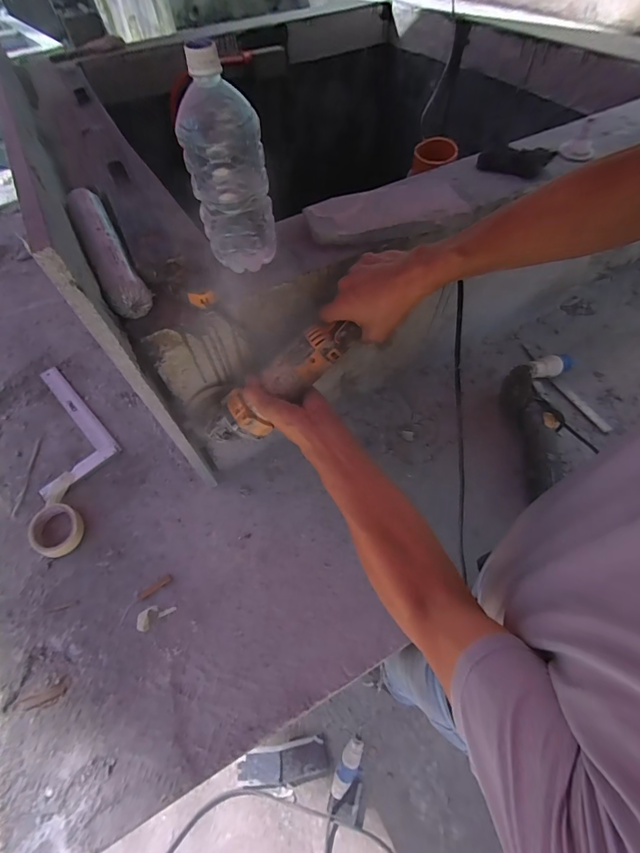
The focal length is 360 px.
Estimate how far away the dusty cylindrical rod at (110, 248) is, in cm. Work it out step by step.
Opposite edges: (71, 190), (142, 318)
Physical size ≈ 20.0 cm
Size in pixels = √((142 − 71)² + (318 − 190)²) = 146 px
Depth = focal length × physical size ÷ size in pixels = 360 × 20.0 ÷ 146 = 49.3 cm
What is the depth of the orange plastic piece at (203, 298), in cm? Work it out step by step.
Opposite edges: (188, 300), (216, 297)
Physical size ≈ 3.5 cm
Size in pixels = √((216 − 188)² + (300 − 297)²) = 28 px
Depth = focal length × physical size ÷ size in pixels = 360 × 3.5 ÷ 28 = 45.0 cm
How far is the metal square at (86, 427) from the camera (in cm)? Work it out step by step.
Opposite edges: (47, 369), (47, 501)
Physical size ≈ 30.5 cm
Size in pixels = 501 − 369 = 132 px
Depth = focal length × physical size ÷ size in pixels = 360 × 30.5 ÷ 132 = 83.2 cm
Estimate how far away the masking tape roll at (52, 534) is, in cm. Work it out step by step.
Opposite edges: (27, 530), (85, 530)
Physical size ≈ 10.8 cm
Size in pixels = 85 − 27 = 58 px
Depth = focal length × physical size ÷ size in pixels = 360 × 10.8 ÷ 58 = 67.0 cm
